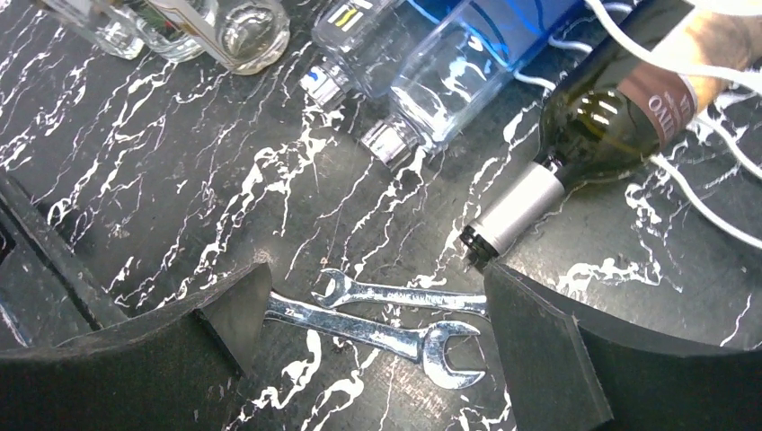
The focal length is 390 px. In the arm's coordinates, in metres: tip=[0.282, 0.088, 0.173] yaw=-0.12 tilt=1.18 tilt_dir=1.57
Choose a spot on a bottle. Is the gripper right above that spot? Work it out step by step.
Bottle: pixel (491, 36)
Spot straight below the gripper: (435, 302)
Gap right in the picture ≈ 0.057 m
Gap up in the picture ≈ 0.165 m
Picture right, in the arm's axes = (cos(yaw), sin(yaw)) = (cos(-0.12), sin(-0.12)) = (0.993, -0.120)
Picture up, in the arm's axes = (-sin(yaw), cos(yaw)) = (0.120, 0.993)
Move = gap right × picture right + gap up × picture up = 0.057 × (0.993, -0.120) + 0.165 × (0.120, 0.993) = (0.076, 0.157) m
Target = tip + move = (0.282, 0.088) + (0.076, 0.157) = (0.358, 0.245) m
Length of the move = √(0.076² + 0.157²) = 0.174 m
Lined up (within 0.02 m)? 0.174 ≥ 0.02, so no
